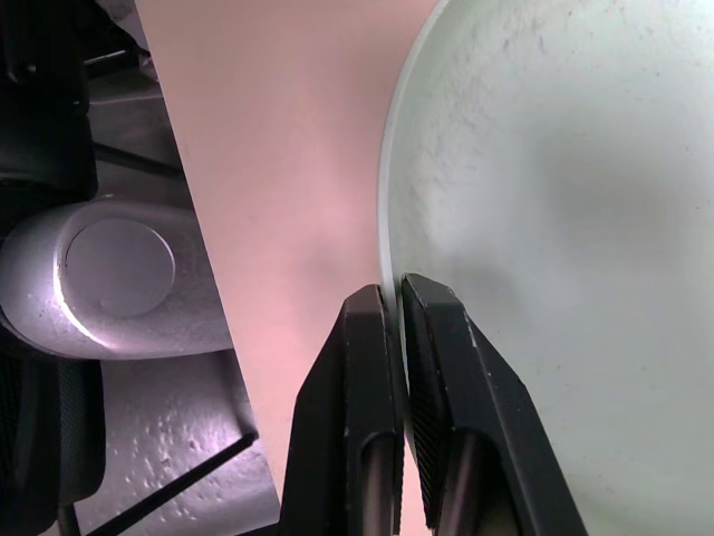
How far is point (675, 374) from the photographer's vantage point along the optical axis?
11.6cm

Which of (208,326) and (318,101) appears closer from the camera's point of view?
(318,101)

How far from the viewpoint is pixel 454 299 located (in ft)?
0.261

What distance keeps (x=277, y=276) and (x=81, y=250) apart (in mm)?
158

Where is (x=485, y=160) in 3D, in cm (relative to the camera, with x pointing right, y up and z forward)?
(3.5, 2.9, 11.5)

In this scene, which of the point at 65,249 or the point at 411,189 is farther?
the point at 65,249

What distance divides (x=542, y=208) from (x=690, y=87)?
0.055 metres

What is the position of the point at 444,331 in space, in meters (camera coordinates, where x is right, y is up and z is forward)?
(0.015, -0.010, 0.072)

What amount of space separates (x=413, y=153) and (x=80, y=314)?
0.204 metres

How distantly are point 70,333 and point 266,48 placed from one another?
0.185 metres

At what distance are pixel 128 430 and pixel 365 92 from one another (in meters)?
0.921

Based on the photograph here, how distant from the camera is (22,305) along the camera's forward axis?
22.5 centimetres

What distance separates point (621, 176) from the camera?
0.120m

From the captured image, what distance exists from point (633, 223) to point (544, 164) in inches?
1.14

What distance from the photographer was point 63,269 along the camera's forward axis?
0.730ft

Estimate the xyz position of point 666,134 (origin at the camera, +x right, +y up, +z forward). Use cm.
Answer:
(8.7, 3.7, 12.0)

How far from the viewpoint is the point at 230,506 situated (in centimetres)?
83.3

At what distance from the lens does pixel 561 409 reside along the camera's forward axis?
4.29 inches

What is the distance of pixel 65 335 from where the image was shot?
23.1 cm

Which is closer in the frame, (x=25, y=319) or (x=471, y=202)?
(x=471, y=202)

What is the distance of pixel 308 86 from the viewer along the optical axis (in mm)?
131
